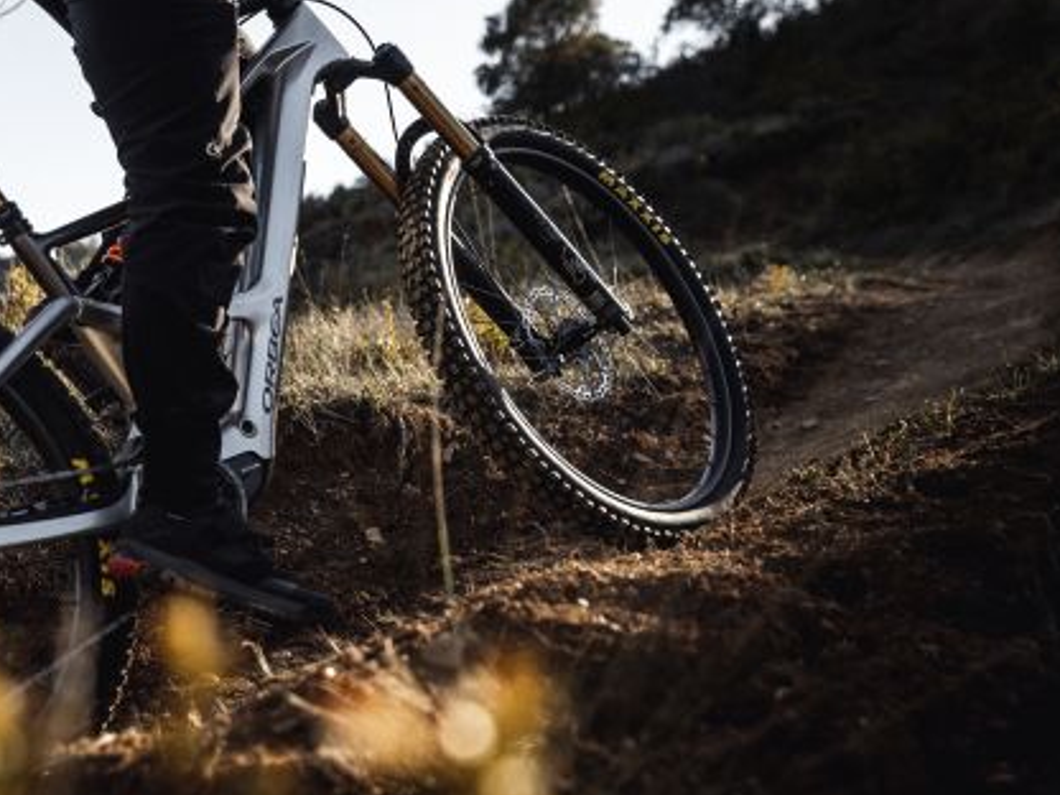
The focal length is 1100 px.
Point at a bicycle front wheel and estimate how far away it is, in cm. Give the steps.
Pixel: (589, 375)
Edges: (436, 146), (712, 518)
Size in pixels = sqrt((712 - 436)**2 + (518 - 146)**2) = 463 px
True size ~ 76.9 cm
Depth = focal length * true size / size in pixels = 1100 * 76.9 / 463 = 182.7 cm
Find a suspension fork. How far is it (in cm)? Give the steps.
Pixel: (490, 187)
Edges: (342, 62), (592, 332)
Size in pixels = sqrt((592 - 342)**2 + (332 - 62)**2) = 368 px
True size ~ 57.4 cm
Depth = focal length * true size / size in pixels = 1100 * 57.4 / 368 = 171.6 cm
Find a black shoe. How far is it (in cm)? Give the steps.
Pixel: (217, 561)
Edges: (126, 526), (335, 612)
Size in pixels = sqrt((335 - 126)**2 + (612 - 526)**2) = 226 px
True size ~ 26.0 cm
Depth = focal length * true size / size in pixels = 1100 * 26.0 / 226 = 126.5 cm
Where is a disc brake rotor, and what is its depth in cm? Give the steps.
Pixel: (587, 358)
Edges: (541, 286), (602, 398)
Size in pixels = sqrt((602 - 541)**2 + (398 - 286)**2) = 128 px
True size ~ 21.3 cm
Depth = focal length * true size / size in pixels = 1100 * 21.3 / 128 = 183.0 cm
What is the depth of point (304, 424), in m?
2.17
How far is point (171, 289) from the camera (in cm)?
123.8
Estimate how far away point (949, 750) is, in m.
0.87
